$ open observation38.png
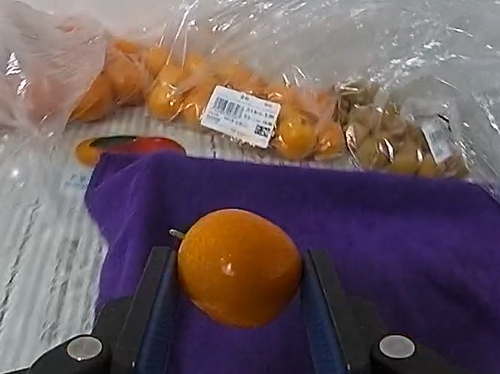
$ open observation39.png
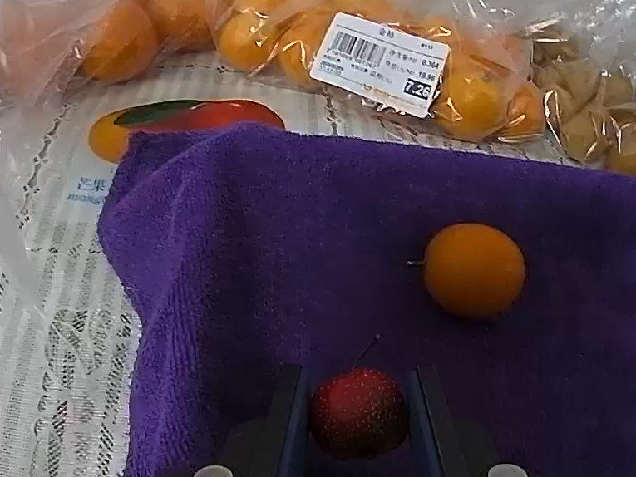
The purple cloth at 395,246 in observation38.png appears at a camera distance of 30.8 centimetres.
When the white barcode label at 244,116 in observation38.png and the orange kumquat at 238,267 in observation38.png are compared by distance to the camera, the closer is the orange kumquat.
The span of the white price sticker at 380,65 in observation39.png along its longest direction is 5.8 centimetres.
